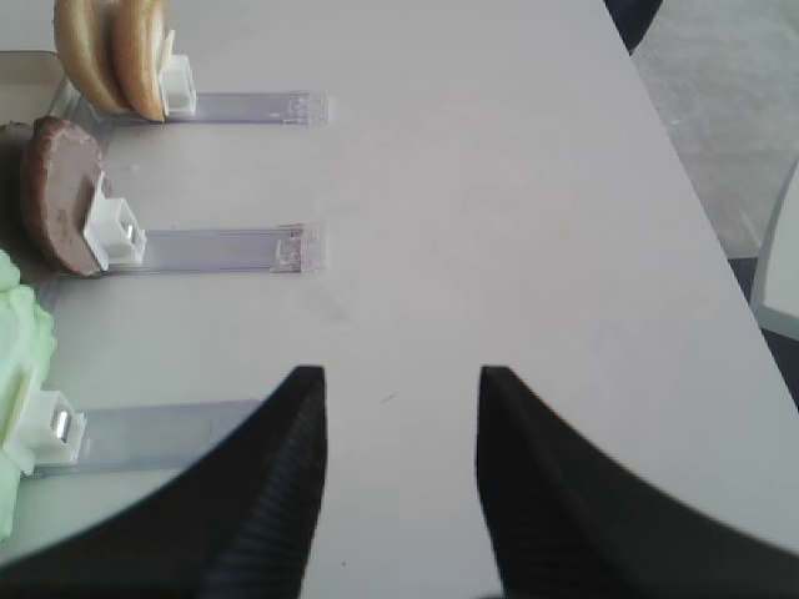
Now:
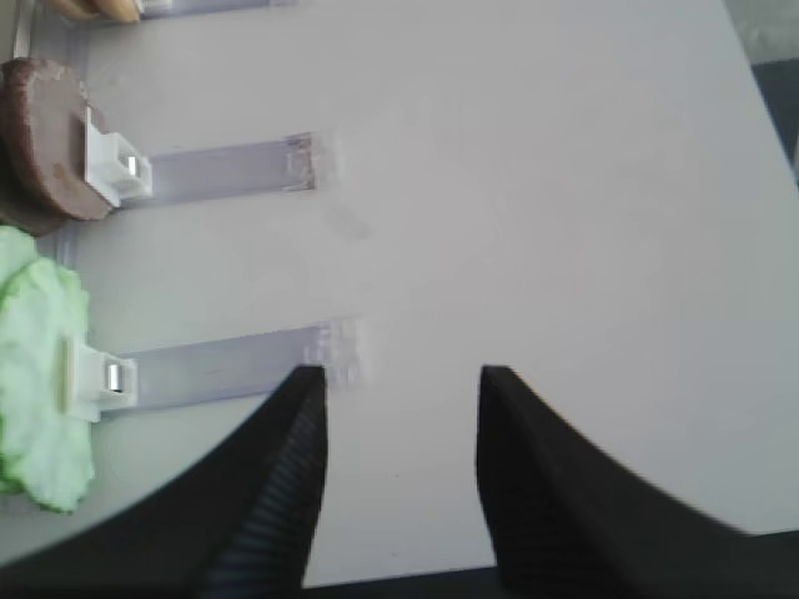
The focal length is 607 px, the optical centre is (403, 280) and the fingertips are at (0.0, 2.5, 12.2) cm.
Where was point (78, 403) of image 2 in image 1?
[16, 441]
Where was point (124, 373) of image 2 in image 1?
[71, 425]
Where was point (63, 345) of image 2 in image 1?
[18, 378]
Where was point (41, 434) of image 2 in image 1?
out of view
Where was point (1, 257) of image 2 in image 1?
out of view
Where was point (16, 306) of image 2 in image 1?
out of view
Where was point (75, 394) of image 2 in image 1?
[16, 431]
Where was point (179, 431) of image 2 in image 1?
[113, 496]
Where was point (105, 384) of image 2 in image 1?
[51, 429]
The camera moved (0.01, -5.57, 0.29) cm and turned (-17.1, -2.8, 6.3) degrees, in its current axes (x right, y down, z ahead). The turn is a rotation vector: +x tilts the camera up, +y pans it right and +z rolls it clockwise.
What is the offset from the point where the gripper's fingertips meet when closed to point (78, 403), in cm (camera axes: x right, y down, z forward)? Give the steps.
Same point in image 1: (16, 441)
Lens distortion: small
With the camera's turn undone = (16, 441) rotated by (17.1, 2.8, -6.3) degrees = (80, 291)
Disparity in y = 291 - 403 = -112 px
Pixels from centre = 291 - 280 = 11 px
Depth = (focal length · move down - pixels from centre · move ahead) / disparity = (607 · (-5.57) - 11 · 0.29) / (-112) = (-3380.99 - 3.19) / (-112) = -3384.18 / (-112) = 30.2 cm
Right of the camera ≈ -16.0 cm
Down from the camera ≈ 6.1 cm
From the fingertips = (right, down, depth) - fingertips = (-16.0, 6.1, 30.2) - (0.0, 2.5, 12.2) = (-16.0, 3.6, 18.0) cm
Between the fingers? no
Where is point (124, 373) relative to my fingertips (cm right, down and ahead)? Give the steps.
Same point in image 1: (71, 425)
Lens distortion: small
With the camera's turn undone = (71, 425) rotated by (17.1, 2.8, -6.3) degrees = (126, 272)
Disparity in y = 272 - 373 = -101 px
Pixels from centre = 272 - 280 = -8 px
Depth = (focal length · move down - pixels from centre · move ahead) / disparity = (607 · (-5.57) - (-8) · 0.29) / (-101) = (-3380.99 - (-2.32)) / (-101) = -3378.67 / (-101) = 33.5 cm
Right of the camera ≈ -15.2 cm
Down from the camera ≈ 5.1 cm
From the fingertips = (right, down, depth) - fingertips = (-15.2, 5.1, 33.5) - (0.0, 2.5, 12.2) = (-15.2, 2.6, 21.3) cm
Between the fingers? no
